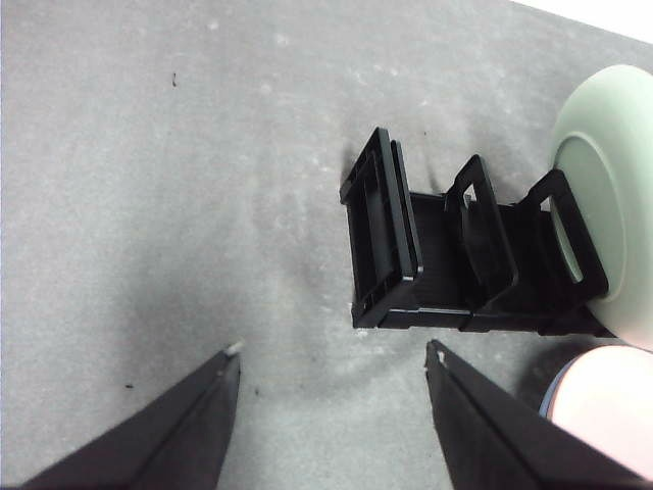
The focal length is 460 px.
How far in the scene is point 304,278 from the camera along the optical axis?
0.34 m

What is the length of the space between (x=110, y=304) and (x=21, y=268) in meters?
0.06

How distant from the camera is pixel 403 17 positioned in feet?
1.81

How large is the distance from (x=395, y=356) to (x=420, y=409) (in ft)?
0.13

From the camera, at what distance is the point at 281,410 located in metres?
0.29

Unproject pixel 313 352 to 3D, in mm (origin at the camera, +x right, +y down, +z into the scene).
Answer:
(-14, 72, 311)

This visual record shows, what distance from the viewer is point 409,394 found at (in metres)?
0.32

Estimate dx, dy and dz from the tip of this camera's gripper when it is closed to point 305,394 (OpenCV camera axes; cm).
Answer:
(-1.9, 6.5, 17.3)

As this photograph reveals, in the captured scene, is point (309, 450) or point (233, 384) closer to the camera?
point (233, 384)

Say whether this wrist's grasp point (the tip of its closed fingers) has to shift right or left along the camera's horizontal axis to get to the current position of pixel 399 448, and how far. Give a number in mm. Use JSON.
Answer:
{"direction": "right", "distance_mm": 41}

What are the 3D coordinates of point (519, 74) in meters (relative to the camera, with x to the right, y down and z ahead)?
(0.228, -0.211, 0.573)

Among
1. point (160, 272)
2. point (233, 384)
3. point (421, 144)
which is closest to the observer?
point (233, 384)

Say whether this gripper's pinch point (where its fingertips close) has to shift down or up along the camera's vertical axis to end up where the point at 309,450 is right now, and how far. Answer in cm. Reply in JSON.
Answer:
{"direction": "down", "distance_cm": 9.4}

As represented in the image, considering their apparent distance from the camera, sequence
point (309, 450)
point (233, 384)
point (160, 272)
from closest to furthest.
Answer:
1. point (233, 384)
2. point (309, 450)
3. point (160, 272)

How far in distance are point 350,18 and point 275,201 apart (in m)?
0.28

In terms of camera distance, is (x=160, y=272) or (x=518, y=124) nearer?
(x=160, y=272)

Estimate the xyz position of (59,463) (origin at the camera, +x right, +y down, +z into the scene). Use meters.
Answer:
(-0.043, 0.035, 0.073)

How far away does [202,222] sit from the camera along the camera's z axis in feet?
1.09

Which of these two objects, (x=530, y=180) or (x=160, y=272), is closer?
(x=160, y=272)

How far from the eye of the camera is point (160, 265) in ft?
1.01

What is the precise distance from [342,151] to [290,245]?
11.4 cm

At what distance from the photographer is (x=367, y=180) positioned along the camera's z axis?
34.0cm

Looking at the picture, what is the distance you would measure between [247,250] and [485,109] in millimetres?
329

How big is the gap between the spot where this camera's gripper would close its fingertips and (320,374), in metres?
0.19

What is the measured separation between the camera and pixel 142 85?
37.9cm

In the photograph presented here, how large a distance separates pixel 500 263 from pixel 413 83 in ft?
0.87

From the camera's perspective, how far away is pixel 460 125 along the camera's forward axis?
1.597ft
